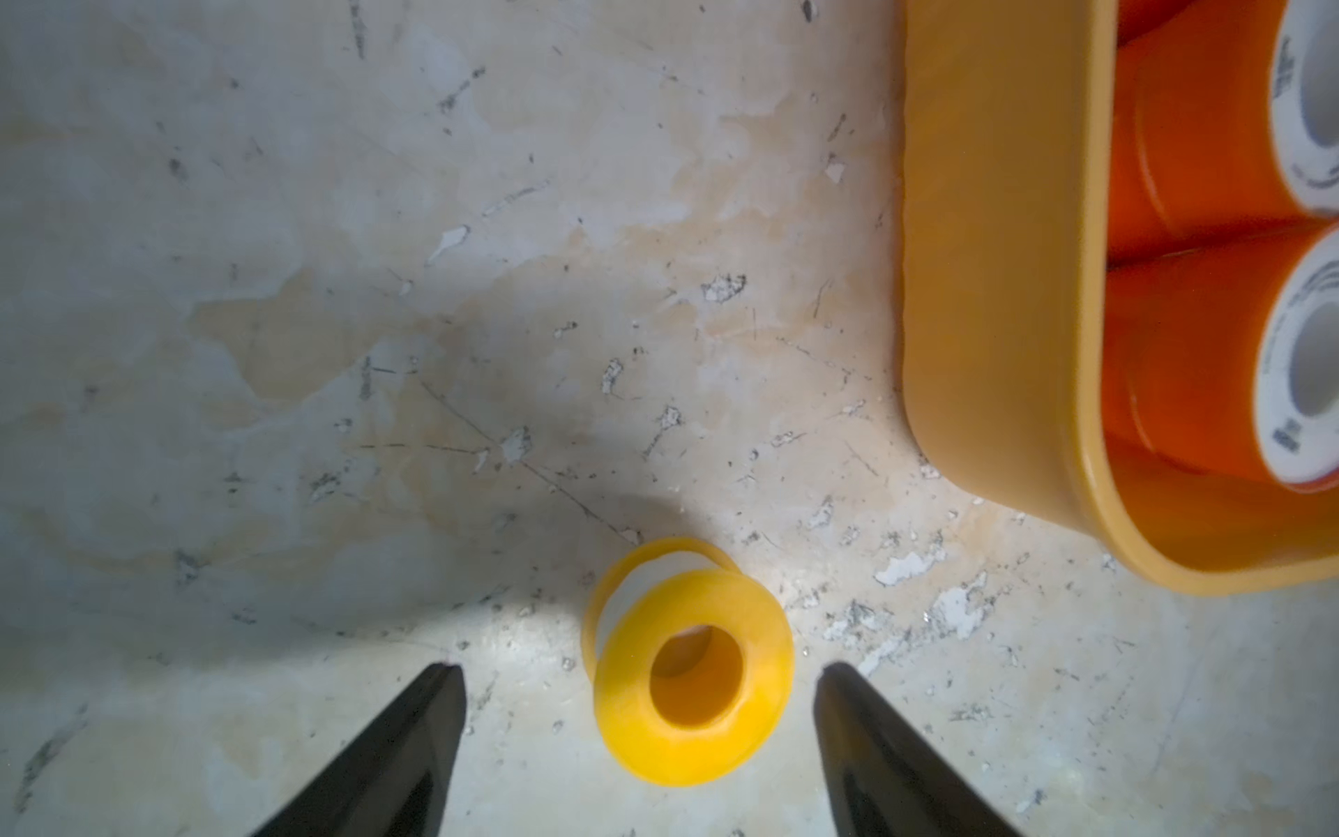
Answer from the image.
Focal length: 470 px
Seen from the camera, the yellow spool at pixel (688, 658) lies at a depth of 137 mm.
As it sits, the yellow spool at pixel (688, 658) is 28 mm tall.
